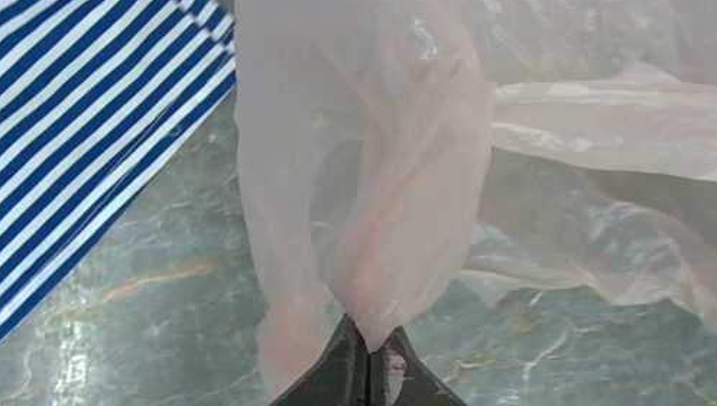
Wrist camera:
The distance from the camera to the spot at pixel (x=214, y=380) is 321 millimetres.
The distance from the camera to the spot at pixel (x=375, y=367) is 106 millimetres.
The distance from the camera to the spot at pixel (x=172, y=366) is 315 millimetres.
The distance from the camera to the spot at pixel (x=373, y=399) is 93 millimetres.
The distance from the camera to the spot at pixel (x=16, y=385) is 296 millimetres.
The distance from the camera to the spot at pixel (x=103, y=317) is 304 millimetres.
